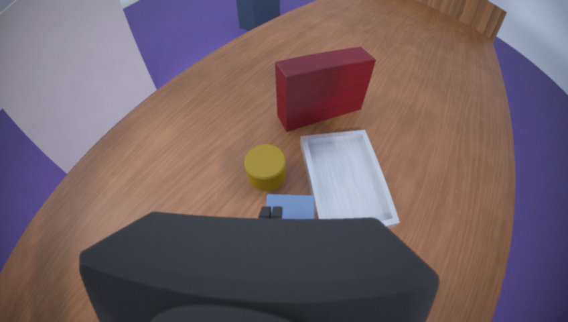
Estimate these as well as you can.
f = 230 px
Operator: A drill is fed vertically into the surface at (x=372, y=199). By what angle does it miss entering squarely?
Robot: Approx. 0 deg.
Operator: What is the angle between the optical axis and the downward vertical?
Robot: Approx. 33 deg.
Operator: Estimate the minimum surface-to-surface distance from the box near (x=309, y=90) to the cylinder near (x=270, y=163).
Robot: Approx. 0.038 m.
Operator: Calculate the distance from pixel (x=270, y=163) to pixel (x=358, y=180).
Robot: Approx. 0.086 m.
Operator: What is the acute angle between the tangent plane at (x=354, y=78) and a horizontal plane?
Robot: Approx. 90 deg.
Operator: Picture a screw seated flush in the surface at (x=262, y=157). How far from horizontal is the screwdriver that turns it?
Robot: Approx. 90 deg.
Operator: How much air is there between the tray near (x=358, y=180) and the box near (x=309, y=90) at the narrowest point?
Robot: Approx. 0.020 m.
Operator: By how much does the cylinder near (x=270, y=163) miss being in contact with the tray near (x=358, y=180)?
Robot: Approx. 0.020 m.
